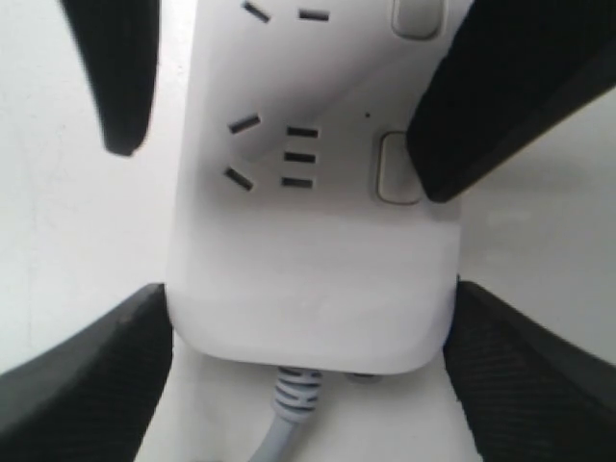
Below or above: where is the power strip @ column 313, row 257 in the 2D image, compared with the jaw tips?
Above.
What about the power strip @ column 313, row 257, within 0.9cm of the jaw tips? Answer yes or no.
No.
